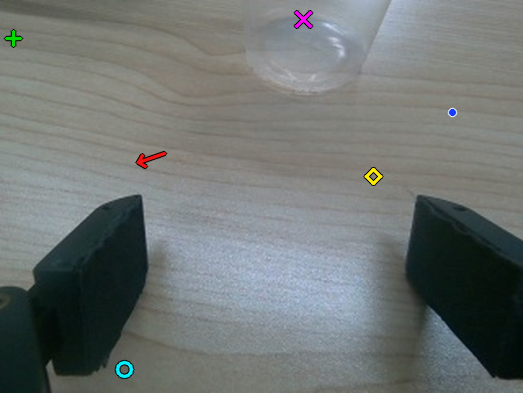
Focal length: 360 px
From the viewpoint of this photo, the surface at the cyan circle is 3.5 inches away.
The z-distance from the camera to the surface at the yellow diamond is 4.8 inches.
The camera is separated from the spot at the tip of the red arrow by 4.7 inches.
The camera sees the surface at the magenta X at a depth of 5.4 inches.
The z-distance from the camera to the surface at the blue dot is 5.3 inches.
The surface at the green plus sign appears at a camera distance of 5.9 inches.
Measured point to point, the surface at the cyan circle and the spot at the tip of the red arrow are 2.5 inches apart.
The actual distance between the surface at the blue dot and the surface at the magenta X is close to 2.6 inches.
